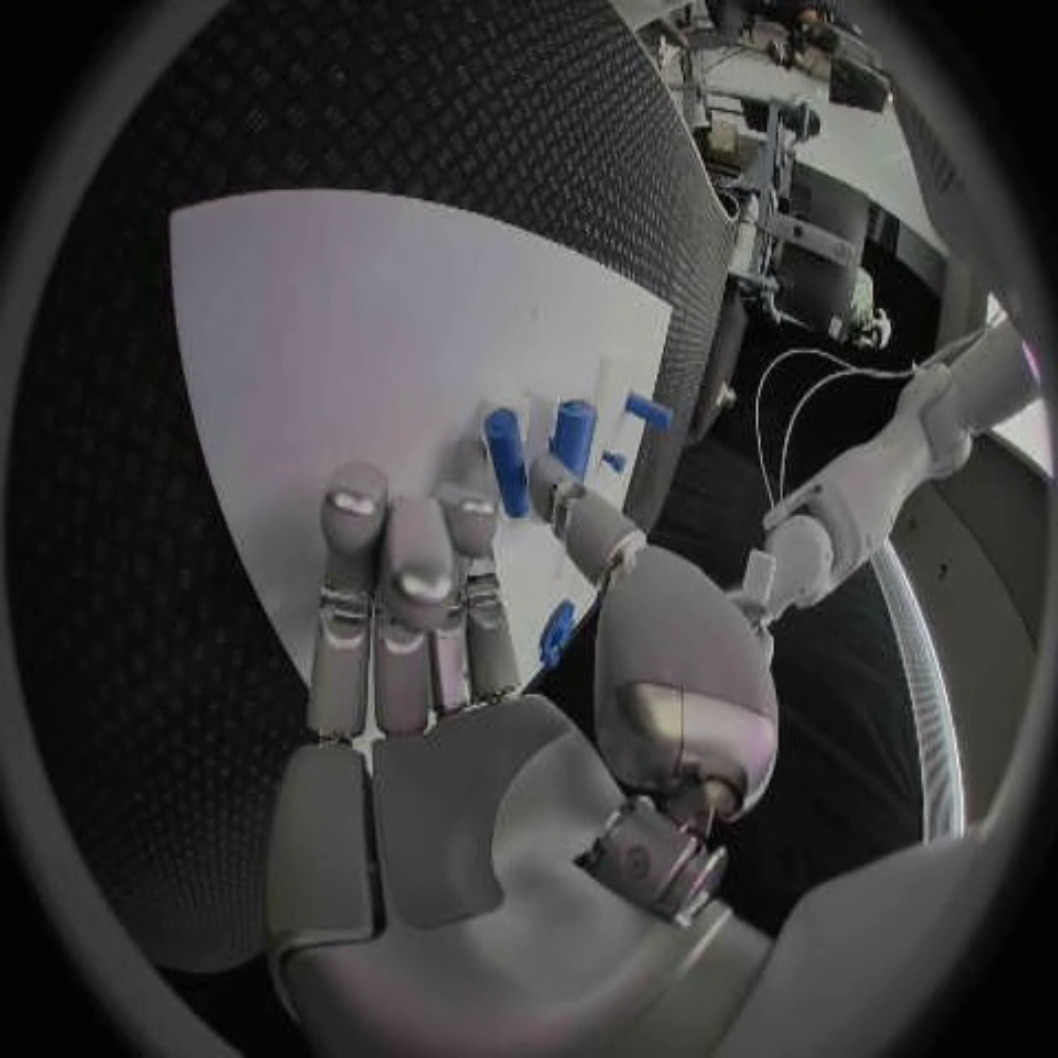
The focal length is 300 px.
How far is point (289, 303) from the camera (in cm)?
6.1
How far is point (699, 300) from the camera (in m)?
0.363
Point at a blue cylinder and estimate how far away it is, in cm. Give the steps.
Position in the image: (501, 428)
Opposite edges: (498, 411), (516, 515)
Apparent span = √((516 − 498)² + (515 − 411)²) = 106 px
Physical span ≈ 4.8 cm
Depth = focal length × physical span / apparent span = 300 × 4.8 / 106 = 13.6 cm
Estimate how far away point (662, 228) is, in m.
0.199
